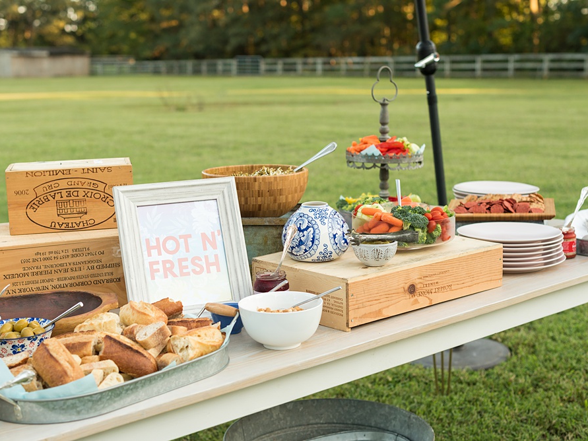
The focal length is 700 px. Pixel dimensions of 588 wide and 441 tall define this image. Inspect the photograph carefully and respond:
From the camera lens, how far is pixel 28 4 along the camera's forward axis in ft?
196

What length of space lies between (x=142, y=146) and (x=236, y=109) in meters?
6.53

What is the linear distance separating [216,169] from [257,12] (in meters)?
46.3

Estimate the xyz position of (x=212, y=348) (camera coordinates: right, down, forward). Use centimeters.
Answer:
(-17, 26, 145)

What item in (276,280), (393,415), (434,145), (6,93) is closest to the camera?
(276,280)

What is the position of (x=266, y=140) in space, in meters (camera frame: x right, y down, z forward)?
(-0.48, -1.38, 12.02)

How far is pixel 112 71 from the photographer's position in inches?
1957

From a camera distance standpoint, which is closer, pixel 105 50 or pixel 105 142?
pixel 105 142

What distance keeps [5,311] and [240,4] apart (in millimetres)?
47064

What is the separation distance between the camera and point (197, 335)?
1.46 meters

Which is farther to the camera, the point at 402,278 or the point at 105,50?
the point at 105,50

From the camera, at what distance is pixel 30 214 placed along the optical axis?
6.65ft

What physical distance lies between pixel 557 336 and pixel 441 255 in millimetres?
2551

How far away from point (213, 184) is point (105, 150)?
9556 millimetres

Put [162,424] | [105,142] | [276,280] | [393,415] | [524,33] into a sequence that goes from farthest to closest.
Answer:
[524,33] > [105,142] > [393,415] > [276,280] > [162,424]

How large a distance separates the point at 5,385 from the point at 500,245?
4.37 feet

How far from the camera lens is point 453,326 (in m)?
1.79

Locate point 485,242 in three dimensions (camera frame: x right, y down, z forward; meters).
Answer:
(0.54, 0.06, 2.00)

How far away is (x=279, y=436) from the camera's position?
2.14 metres

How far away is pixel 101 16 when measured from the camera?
55182 mm

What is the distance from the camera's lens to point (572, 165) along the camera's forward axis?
30.4 ft

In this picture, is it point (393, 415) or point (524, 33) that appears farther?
point (524, 33)

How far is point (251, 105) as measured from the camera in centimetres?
1891
